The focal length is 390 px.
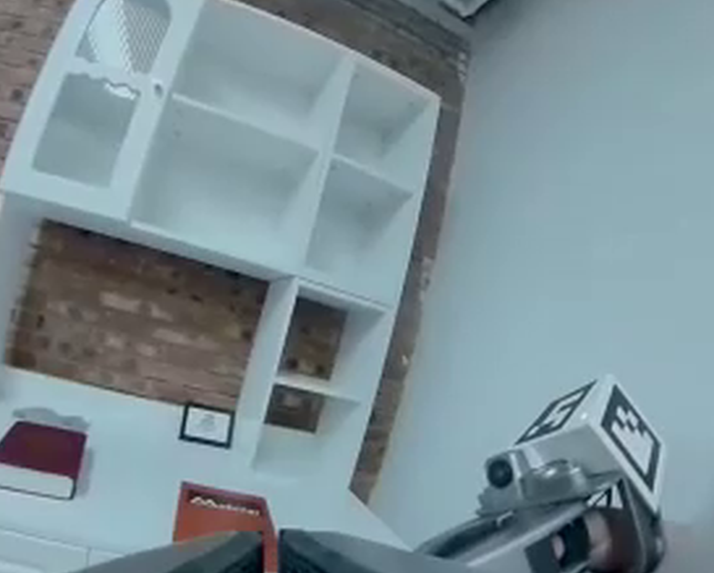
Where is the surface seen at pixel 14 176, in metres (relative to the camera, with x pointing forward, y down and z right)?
(0.630, -0.257, -0.692)

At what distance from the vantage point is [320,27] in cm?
134.3

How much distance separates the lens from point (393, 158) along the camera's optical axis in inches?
49.01

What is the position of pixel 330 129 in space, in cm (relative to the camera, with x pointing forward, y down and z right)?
(100.1, -40.1, -5.6)

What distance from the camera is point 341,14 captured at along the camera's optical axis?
1.388m

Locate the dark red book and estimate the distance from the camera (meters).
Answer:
(35,456), 0.480 meters

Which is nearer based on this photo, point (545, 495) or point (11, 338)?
point (545, 495)

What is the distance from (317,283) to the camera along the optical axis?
96.0cm

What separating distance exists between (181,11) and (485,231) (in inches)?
42.43

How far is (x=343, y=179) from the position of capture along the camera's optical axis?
1092mm

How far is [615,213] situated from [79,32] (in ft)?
4.325

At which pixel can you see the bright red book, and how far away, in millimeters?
[226,514], 573 millimeters

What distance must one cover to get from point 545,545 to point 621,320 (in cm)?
85.6

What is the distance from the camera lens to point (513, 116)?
4.432 feet

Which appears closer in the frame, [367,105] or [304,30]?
[304,30]

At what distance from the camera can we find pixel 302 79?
1.141 meters

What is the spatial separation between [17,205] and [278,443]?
95.5 centimetres

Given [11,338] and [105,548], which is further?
[11,338]

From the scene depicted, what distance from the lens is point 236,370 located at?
1.151m
